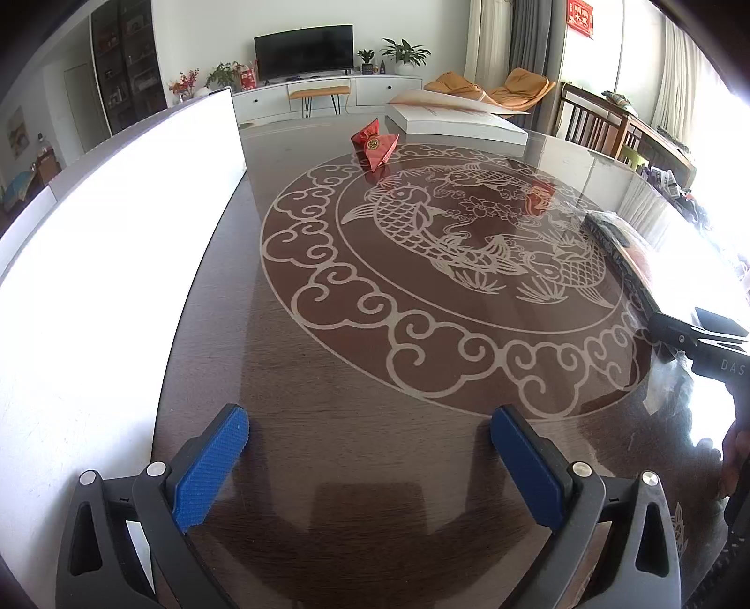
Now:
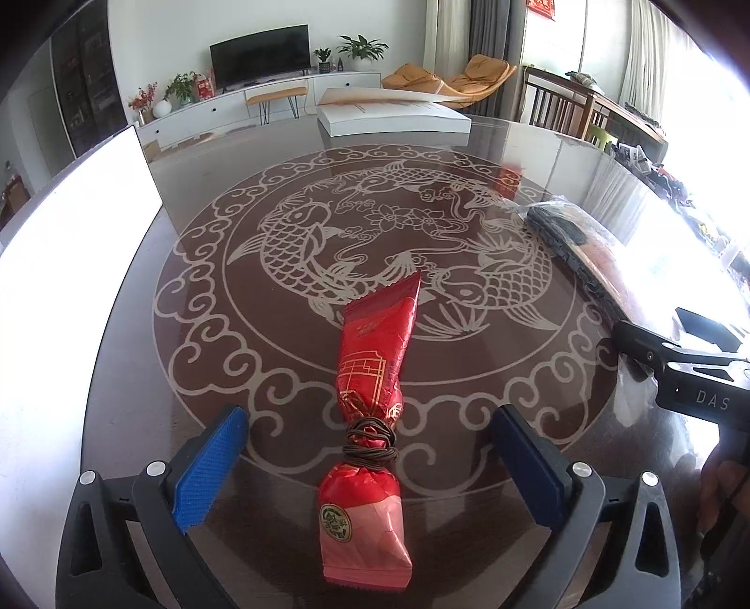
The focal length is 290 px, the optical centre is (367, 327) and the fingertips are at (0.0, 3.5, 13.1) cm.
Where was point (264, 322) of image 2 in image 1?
[391, 272]
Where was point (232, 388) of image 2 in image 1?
[369, 324]
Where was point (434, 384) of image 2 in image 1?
[537, 333]
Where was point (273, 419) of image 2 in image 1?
[414, 350]
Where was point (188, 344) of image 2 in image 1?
[312, 285]
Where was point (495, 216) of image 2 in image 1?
[559, 218]
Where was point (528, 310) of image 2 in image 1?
[592, 291]
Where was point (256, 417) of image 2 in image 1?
[397, 349]
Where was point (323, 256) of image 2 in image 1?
[433, 228]
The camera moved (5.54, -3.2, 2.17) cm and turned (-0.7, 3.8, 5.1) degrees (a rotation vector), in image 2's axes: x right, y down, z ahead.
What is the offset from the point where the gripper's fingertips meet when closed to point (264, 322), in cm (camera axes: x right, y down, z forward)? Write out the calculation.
In image 1: (391, 272)
Lens distortion: small
With the camera's turn undone = (391, 272) rotated by (0.7, -3.8, -5.1) degrees = (367, 267)
Disparity in x = 367 - 264 = 103 px
Pixels from centre = 367 - 367 = 0 px
Depth = (focal length * move right - pixels from centre * move ahead) / disparity = (290 * 5.54 - 0 * 2.17) / 103 = (1606.6 - 0) / 103 = 1606.6 / 103 = 15.6 cm
Right of the camera ~ -5.8 cm
Down from the camera ~ -0.3 cm
From the fingertips = (right, down, depth) - fingertips = (-5.8, -0.3, 15.6) - (0.0, 3.5, 13.1) = (-5.8, -3.8, 2.5) cm
Between the fingers? no
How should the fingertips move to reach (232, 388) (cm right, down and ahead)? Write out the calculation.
In image 1: (369, 324)
Lens distortion: too large to triangulate
Depth ~ 12.5 cm
Right of the camera ~ -6.4 cm
Down from the camera ~ 2.9 cm
From the fingertips = (right, down, depth) - fingertips = (-6.4, 2.9, 12.5) - (0.0, 3.5, 13.1) = (-6.4, -0.6, -0.6) cm
Between the fingers? no
